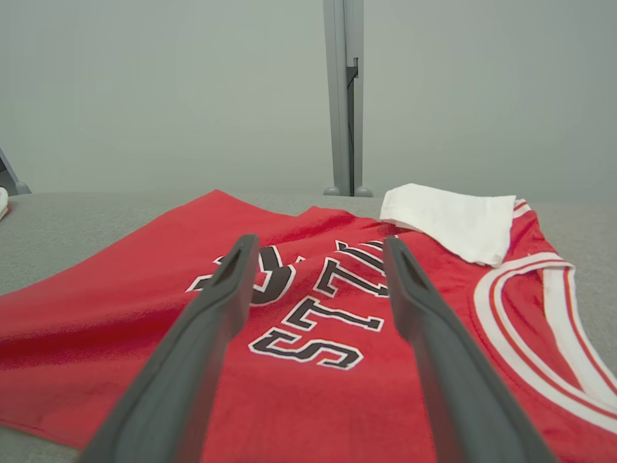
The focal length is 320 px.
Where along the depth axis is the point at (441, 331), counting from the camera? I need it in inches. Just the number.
2.8
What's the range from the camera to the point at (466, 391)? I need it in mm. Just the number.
60
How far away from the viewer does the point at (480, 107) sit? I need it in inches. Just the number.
21.2
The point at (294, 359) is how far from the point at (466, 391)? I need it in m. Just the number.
0.146
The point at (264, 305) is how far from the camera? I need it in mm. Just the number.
225
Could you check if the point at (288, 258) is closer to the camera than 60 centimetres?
Yes
